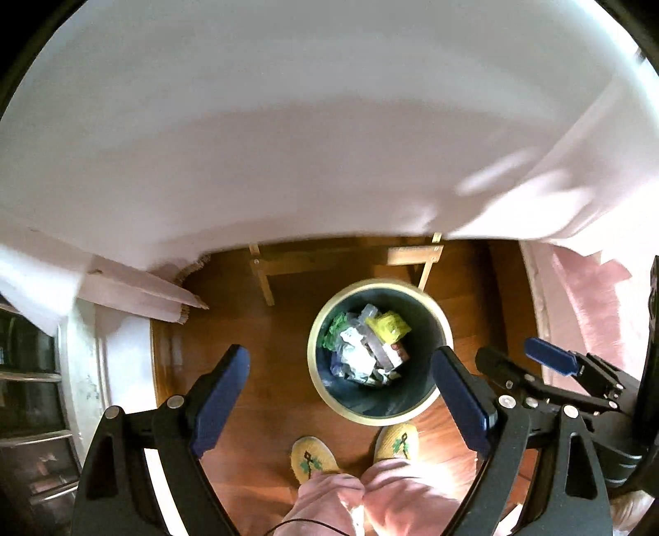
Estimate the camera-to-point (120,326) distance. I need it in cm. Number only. 40.4
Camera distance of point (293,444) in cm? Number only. 52.2
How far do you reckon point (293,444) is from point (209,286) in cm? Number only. 46.0
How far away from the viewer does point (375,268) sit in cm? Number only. 66.8
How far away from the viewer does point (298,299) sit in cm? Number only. 63.0
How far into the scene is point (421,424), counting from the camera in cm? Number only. 55.2
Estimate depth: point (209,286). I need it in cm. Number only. 61.8
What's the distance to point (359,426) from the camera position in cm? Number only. 55.3
